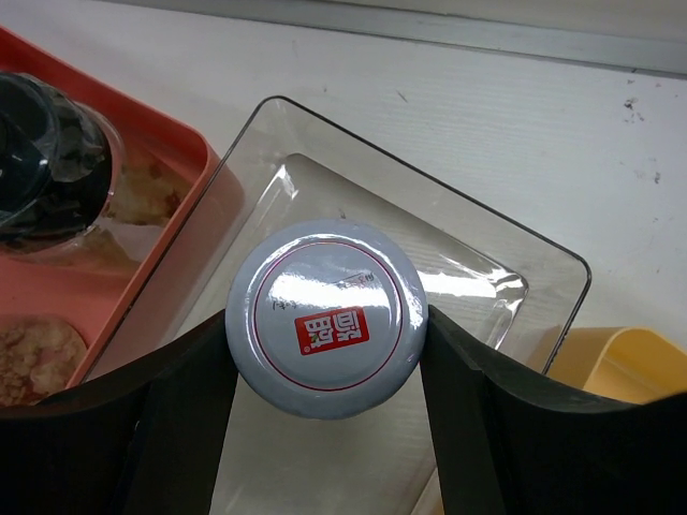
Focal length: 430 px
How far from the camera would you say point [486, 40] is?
It's about 0.252 meters away.

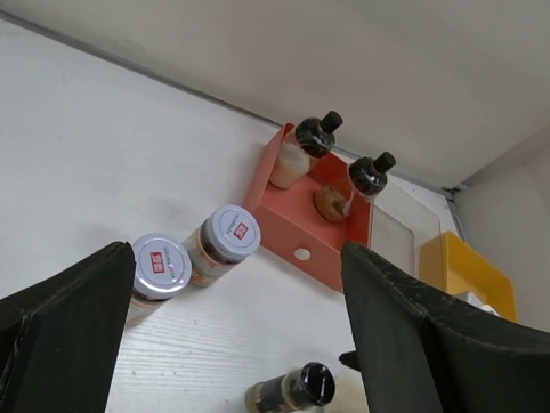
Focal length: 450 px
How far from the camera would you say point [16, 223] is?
It's about 0.434 meters away.

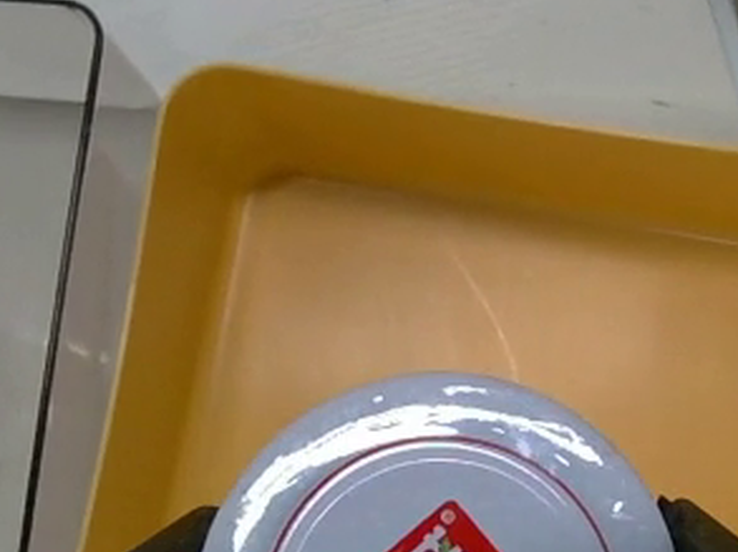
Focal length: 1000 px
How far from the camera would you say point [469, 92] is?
It's about 0.291 meters away.

